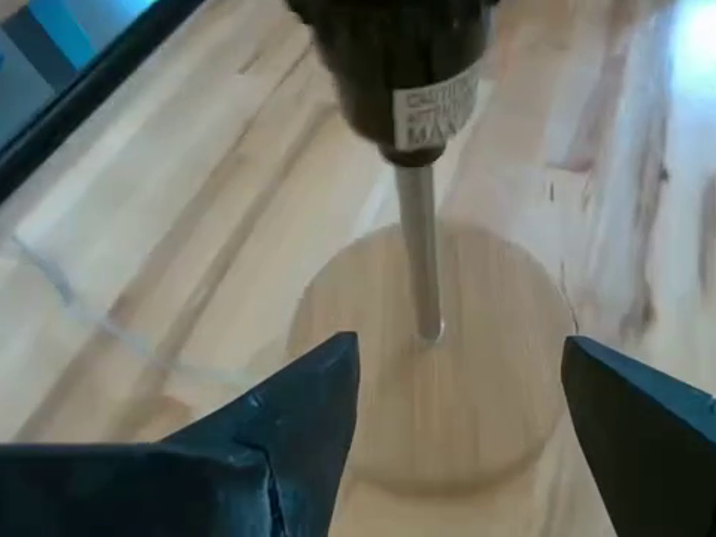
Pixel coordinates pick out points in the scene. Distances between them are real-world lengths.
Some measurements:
So how far is the spot at 44,142 from the spot at 710,142? Tell me briefly. -> Close to 20.0 in.
Of the two, the spot at 44,142 and the spot at 449,322, which is closest to the camera? Tell me briefly. -> Pretty sure it's the spot at 449,322.
What depth would a depth sensor at the camera report for the spot at 251,137? Tell me briefly. -> It's roughly 15.4 in from the lens.
